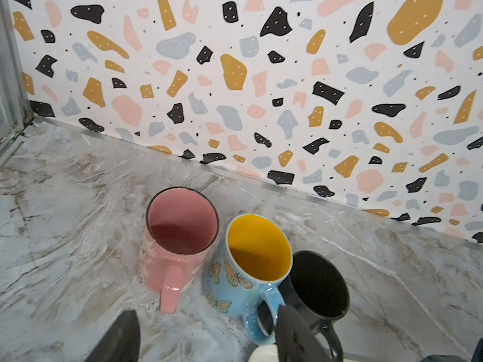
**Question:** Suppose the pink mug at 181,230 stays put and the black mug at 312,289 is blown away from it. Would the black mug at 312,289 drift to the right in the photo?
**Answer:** yes

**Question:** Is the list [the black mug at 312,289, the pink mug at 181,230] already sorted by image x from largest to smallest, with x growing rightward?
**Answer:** yes

